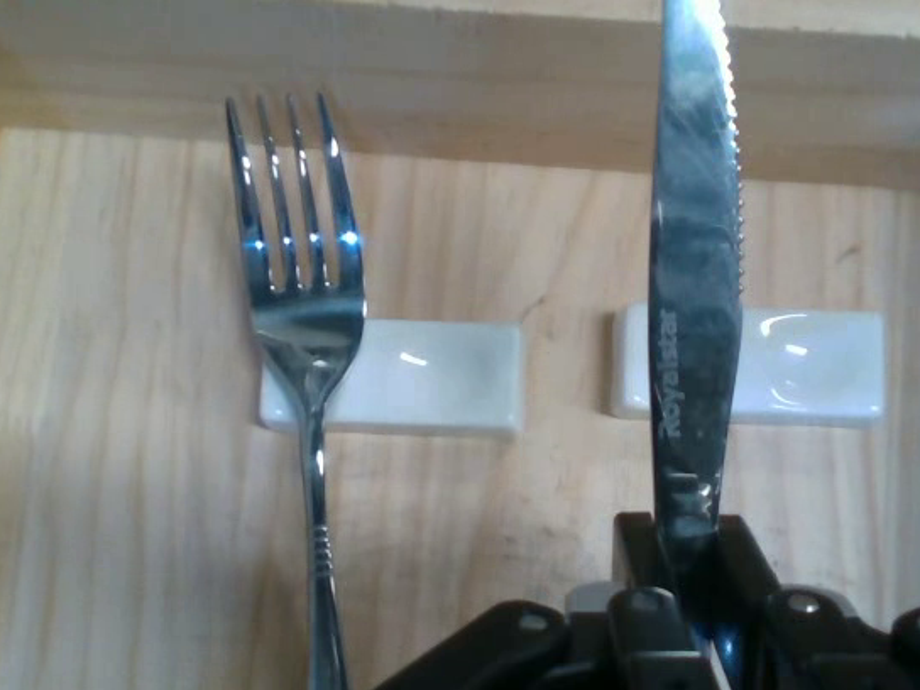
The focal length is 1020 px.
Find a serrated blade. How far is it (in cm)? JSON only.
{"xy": [695, 169], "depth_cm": 16.0}
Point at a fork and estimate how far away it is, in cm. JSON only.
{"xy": [310, 325], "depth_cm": 29.2}
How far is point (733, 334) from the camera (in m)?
0.17
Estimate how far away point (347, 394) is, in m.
0.29
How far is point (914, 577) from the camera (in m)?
0.30
